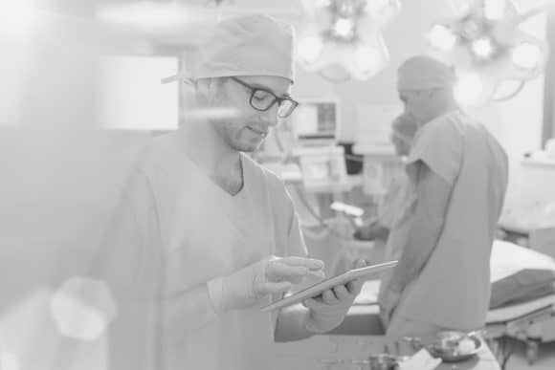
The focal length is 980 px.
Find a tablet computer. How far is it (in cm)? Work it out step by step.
Location: (329, 285)
Opposite edges: (260, 310), (396, 261)
Size in the image = √((396 − 260)² + (310 − 261)²) = 145 px
True size ≈ 27.7 cm
Depth = focal length × true size ÷ size in the image = 980 × 27.7 ÷ 145 = 187.2 cm
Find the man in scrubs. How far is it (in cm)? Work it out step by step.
Location: (444, 211)
Opposite edges: (436, 332), (448, 66)
Size in the image = √((448 − 436)² + (332 − 66)²) = 266 px
True size ≈ 83.2 cm
Depth = focal length × true size ÷ size in the image = 980 × 83.2 ÷ 266 = 306.5 cm
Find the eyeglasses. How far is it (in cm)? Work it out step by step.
Location: (268, 100)
Opposite edges: (231, 77), (292, 111)
Size in the image = √((292 − 231)² + (111 − 77)²) = 70 px
True size ≈ 14.0 cm
Depth = focal length × true size ÷ size in the image = 980 × 14.0 ÷ 70 = 196.0 cm
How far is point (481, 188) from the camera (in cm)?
302.5
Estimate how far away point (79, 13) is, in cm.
136.8
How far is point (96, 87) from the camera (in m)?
1.398
